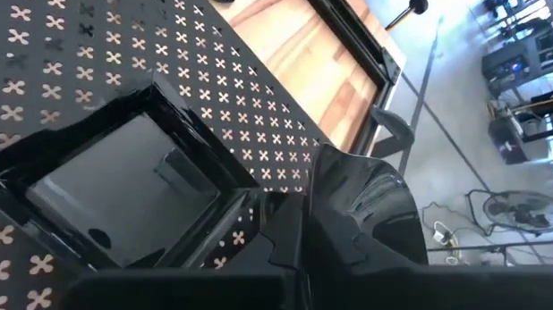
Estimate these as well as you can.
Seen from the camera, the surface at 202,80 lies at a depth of 16.2 centimetres.
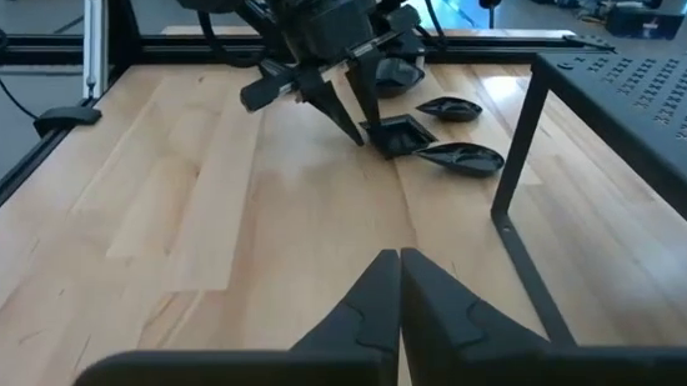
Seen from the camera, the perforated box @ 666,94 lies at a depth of 20.8 centimetres.
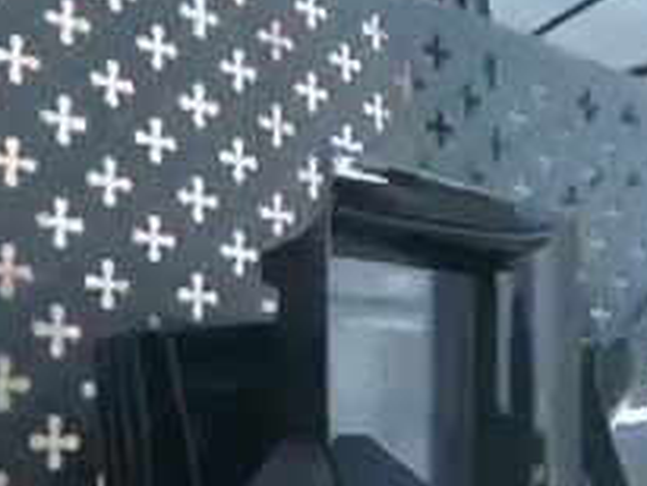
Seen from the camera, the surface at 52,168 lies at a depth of 14.6 centimetres.
